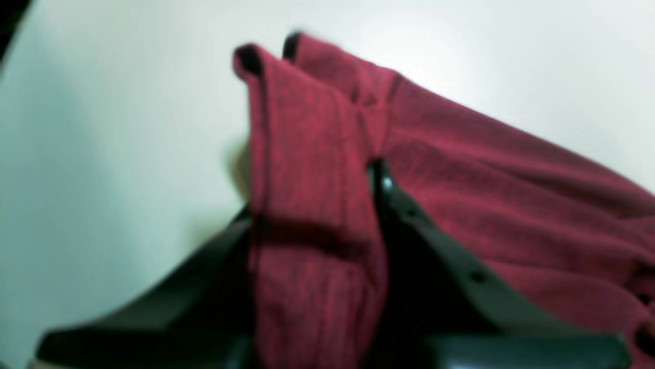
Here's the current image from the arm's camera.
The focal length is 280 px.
The z-distance from the camera to point [462, 20] is 15.8 centimeters.
Along the camera's viewing axis, point [20, 199] is 14.3 centimeters out.
As the crow flies, point [104, 165] to point [61, 180] is 2.4 centimeters.
